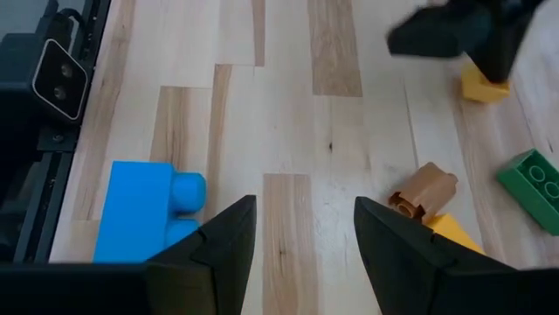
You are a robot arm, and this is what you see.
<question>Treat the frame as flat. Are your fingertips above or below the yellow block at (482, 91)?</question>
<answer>below</answer>
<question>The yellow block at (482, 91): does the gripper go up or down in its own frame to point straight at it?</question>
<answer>up</answer>
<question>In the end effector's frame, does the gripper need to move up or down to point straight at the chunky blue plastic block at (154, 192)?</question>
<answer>down</answer>
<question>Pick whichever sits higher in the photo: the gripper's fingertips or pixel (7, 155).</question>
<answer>pixel (7, 155)</answer>
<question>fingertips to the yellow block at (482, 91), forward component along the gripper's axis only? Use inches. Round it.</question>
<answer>approx. 7 in</answer>
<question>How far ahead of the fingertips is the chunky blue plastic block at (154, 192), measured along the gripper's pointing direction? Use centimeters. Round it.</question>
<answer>approx. 6 cm</answer>
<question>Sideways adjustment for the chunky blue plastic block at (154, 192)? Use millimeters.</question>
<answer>90 mm to the left</answer>
